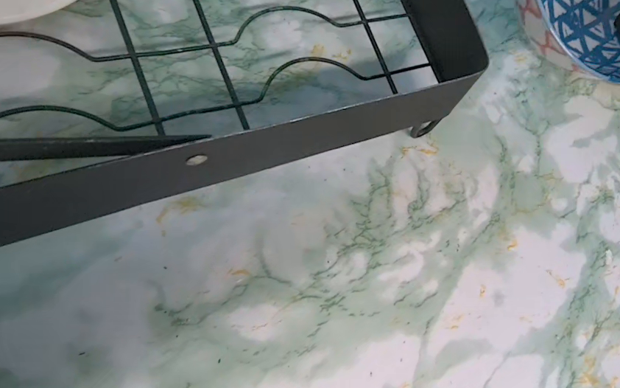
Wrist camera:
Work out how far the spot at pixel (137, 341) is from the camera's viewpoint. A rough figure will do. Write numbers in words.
two hundred fifty-two millimetres
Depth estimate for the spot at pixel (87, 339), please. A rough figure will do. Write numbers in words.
two hundred fifty millimetres
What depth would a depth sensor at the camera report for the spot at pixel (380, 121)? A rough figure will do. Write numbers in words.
two hundred sixty millimetres
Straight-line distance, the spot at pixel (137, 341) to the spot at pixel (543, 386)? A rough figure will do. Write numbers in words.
two hundred twenty-one millimetres
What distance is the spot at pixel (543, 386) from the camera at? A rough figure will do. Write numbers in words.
two hundred eighty millimetres
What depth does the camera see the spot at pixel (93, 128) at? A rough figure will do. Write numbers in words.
two hundred seventy-seven millimetres
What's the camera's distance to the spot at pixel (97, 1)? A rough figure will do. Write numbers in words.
two hundred ninety-six millimetres
